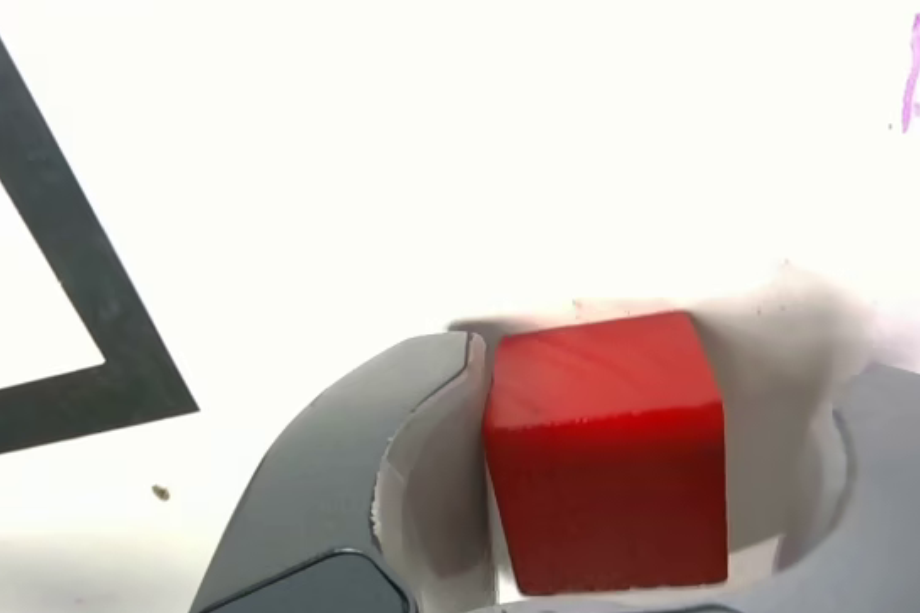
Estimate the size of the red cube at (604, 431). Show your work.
True span ≈ 5.4 cm
Opposite edges: (597, 323), (615, 590)
Span in pixels = √((615 - 597)² + (590 - 323)²) = 268 px
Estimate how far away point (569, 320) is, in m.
0.141
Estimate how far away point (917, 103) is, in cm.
11.5
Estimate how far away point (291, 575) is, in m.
0.073
